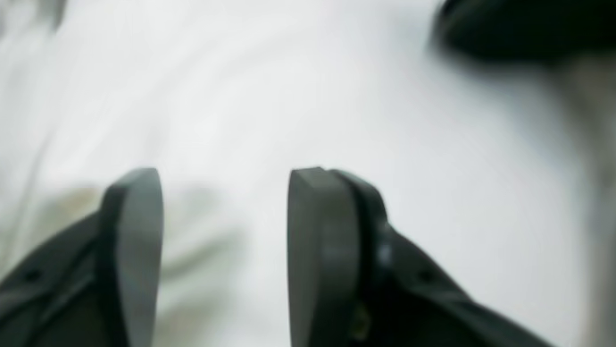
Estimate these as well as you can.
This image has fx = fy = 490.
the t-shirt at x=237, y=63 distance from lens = 20.3 centimetres
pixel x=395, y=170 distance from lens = 20.6 centimetres
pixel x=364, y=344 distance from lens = 9.2 centimetres
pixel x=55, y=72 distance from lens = 18.8 centimetres
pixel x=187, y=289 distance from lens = 18.2 centimetres
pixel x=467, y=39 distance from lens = 21.5 centimetres
